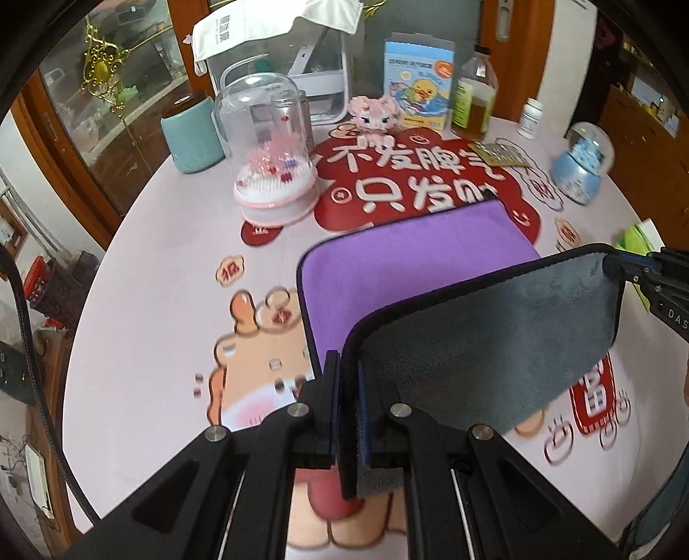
As for the table at (172, 267) and the point at (306, 136), the farther away is the point at (306, 136).
The distance from the camera to the point at (181, 276) comes out to 11.0 inches.
As far as I can tell, the point at (231, 132) is 8.4 inches from the camera.
Of the point at (205, 230) and the point at (253, 302), the more distant from the viewpoint is the point at (205, 230).
The point at (524, 178) appears at a camera distance of 13.8 inches.
The point at (217, 91) has a depth from the camera of 12.5 inches.
